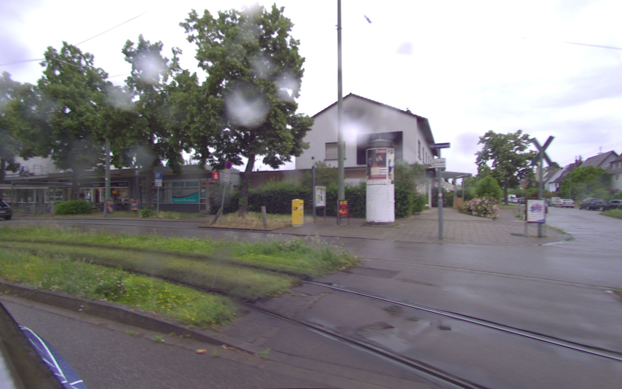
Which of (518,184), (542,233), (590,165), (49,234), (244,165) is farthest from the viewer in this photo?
(590,165)

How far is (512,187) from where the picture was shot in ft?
175

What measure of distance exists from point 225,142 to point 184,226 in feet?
19.2

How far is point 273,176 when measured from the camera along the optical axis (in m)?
29.5

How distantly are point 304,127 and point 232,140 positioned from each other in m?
5.24

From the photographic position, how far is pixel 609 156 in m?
76.1

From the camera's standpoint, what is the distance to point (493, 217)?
868 inches

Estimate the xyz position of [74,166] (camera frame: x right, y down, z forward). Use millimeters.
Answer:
(-17522, -2011, 24425)

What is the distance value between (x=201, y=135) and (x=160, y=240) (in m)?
7.89

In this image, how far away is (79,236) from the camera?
35.7 ft

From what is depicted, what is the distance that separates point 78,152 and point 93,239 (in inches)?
688

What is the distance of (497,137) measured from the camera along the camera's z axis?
168 ft

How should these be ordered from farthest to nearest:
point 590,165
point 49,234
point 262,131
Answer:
point 590,165, point 262,131, point 49,234

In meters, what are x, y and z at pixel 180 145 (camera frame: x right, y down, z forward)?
(-7.59, -2.85, 19.58)

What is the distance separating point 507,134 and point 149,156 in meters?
56.2

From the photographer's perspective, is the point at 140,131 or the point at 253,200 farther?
the point at 253,200

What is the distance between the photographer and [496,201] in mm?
22782

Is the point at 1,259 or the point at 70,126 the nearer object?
the point at 1,259

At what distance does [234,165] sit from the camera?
21.1m

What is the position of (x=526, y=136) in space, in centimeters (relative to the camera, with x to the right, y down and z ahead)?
(3448, -864, 5062)

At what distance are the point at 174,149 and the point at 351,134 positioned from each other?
13.4 metres

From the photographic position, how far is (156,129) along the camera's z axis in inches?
905

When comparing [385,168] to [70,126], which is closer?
[385,168]
